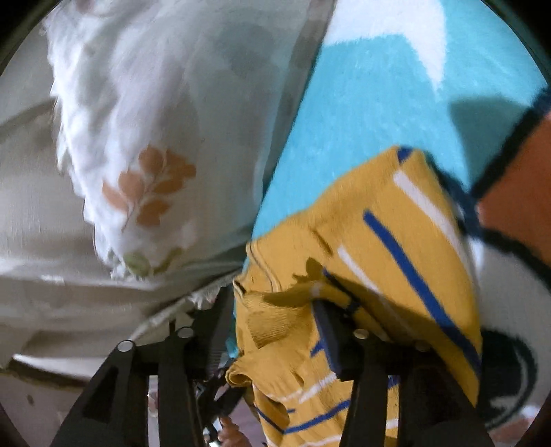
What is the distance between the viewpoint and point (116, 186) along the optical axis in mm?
133

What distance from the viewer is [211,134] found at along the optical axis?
5.73 inches

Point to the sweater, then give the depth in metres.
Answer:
[395,240], 0.069 metres

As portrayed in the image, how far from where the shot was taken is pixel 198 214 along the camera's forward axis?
0.212 meters

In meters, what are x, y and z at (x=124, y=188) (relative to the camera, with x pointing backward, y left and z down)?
(-0.138, 0.122, -0.038)

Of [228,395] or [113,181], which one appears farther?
[228,395]

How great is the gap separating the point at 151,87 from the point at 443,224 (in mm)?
164

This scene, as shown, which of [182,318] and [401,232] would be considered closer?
[401,232]

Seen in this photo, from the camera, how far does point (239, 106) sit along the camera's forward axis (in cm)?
13.6

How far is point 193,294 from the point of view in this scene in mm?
389

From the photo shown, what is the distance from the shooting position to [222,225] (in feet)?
0.821

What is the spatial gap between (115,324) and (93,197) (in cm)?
33.2

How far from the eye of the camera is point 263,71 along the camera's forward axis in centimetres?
11.9

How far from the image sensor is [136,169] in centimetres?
13.1

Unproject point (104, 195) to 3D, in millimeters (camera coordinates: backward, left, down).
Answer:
(-133, 143, -33)

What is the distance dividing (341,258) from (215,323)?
0.215 ft

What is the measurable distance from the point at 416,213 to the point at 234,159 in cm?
15.5

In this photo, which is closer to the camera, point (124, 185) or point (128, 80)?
point (128, 80)
